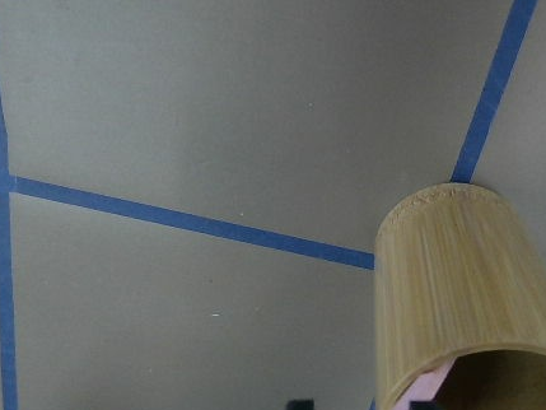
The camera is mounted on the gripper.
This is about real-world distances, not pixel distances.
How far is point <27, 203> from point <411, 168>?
around 8.2 inches

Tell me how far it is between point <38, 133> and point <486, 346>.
around 9.6 inches

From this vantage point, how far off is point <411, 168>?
around 11.5 inches

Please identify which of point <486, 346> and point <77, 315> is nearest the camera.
point <486, 346>

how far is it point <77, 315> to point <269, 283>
around 4.8 inches

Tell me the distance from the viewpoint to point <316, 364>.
around 14.0 inches

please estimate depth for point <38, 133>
around 12.4 inches

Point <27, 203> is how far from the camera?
around 13.1 inches

